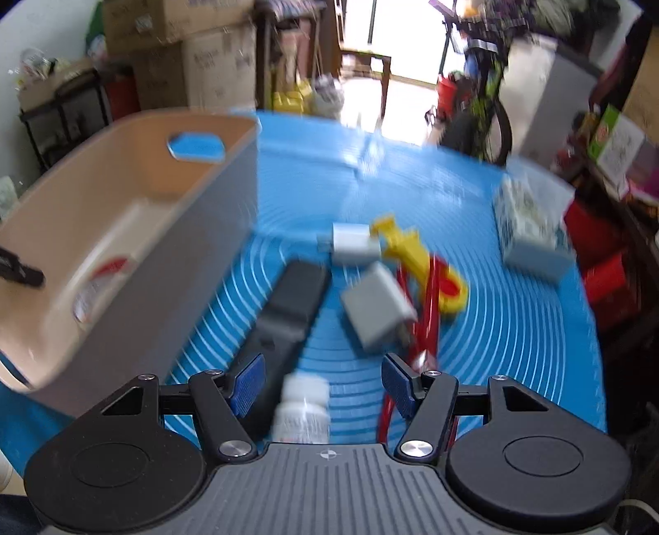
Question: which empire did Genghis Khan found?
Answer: Genghis Khan founded the Mongol Empire.

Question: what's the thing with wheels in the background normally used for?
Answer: riding around

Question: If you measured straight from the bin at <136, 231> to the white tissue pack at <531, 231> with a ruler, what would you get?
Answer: About 46.2 cm apart.

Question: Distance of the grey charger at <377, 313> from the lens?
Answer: 23.3 cm, roughly.

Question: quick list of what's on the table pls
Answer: There's a beige bin, a long black object, a small white bottle, two white charger-like blocks, a red-handled tool, a yellow item and a tissue pack on a blue surface.

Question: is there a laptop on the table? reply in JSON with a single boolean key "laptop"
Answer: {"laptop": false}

